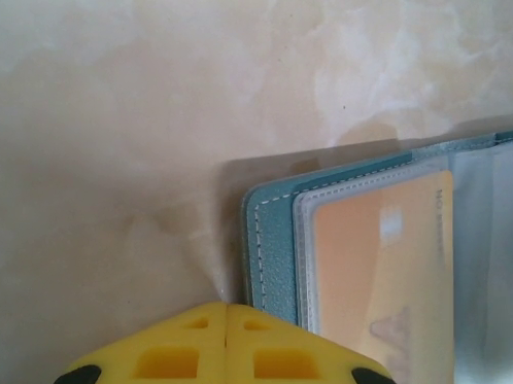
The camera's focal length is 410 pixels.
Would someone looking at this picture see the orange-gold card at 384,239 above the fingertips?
yes
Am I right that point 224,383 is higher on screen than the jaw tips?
no
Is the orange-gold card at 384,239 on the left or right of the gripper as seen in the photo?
right
